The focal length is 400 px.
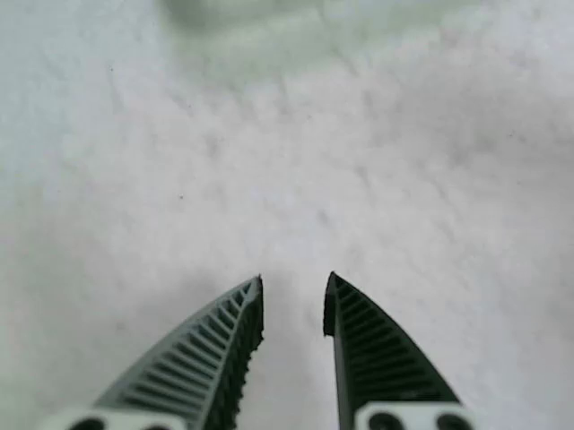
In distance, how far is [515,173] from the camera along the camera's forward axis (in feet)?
0.46

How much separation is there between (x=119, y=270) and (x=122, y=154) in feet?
0.16

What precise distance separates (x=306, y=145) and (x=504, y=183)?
7.1cm

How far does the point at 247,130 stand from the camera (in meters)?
0.16

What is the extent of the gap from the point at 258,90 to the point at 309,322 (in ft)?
0.30

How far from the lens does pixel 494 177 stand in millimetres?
141

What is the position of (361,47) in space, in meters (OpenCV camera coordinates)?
(0.029, -0.065, 0.158)

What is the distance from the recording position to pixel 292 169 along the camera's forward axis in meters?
0.15

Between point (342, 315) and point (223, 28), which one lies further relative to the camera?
point (223, 28)

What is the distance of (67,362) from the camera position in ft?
0.51

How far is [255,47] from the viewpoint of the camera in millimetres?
167

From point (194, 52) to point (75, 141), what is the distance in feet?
0.21

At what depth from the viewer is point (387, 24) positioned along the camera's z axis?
15.8 cm

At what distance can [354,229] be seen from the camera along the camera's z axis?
144 mm

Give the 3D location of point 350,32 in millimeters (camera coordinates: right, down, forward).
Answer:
(25, -72, 160)

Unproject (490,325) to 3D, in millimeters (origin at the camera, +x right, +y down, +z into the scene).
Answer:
(66, 36, 132)

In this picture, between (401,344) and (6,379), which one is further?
(6,379)

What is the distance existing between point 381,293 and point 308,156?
2.22 inches

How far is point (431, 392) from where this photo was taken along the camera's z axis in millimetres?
83

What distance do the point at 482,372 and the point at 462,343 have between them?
0.01 metres

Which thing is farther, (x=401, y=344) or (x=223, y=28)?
(x=223, y=28)
